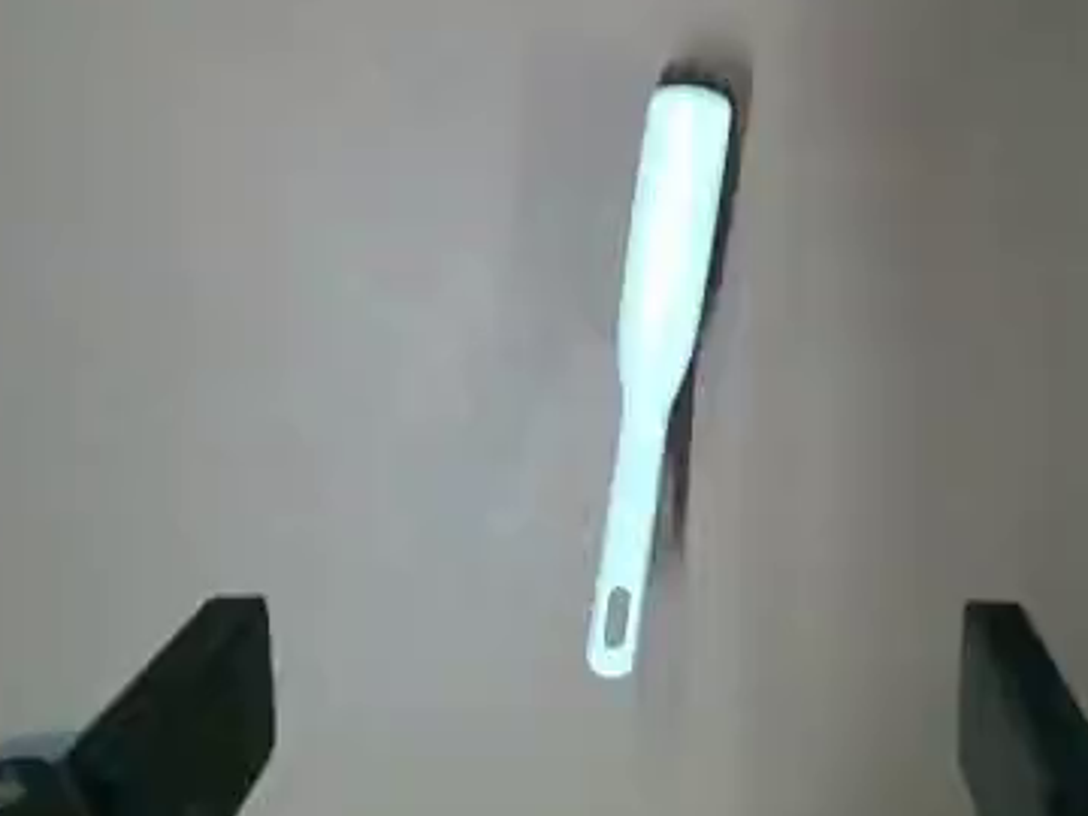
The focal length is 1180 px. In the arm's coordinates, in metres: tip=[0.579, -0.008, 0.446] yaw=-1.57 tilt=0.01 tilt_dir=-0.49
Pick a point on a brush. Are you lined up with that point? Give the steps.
Brush: pixel (657, 315)
Going straight down, the gripper lands at: (676, 251)
Offset right in the image: about -0.009 m
Offset up in the image: about -0.032 m
Image right, in the arm's axes = (cos(yaw), sin(yaw)) = (cos(-1.57), sin(-1.57)) = (0.001, -1.000)
Image up, in the arm's axes = (-sin(yaw), cos(yaw)) = (1.000, 0.001)
Move = offset right * image right + offset up * image up = -0.009 * (0.001, -1.000) + (-0.032) * (1.000, 0.001) = (-0.032, 0.009) m
Goal = tip + move = (0.579, -0.008) + (-0.032, 0.009) = (0.547, 0.001) m
Length of the move = sqrt((-0.032)^2 + 0.009^2) = 0.033 m
Lined up (within 0.02 m)? 0.033 >= 0.02, so no
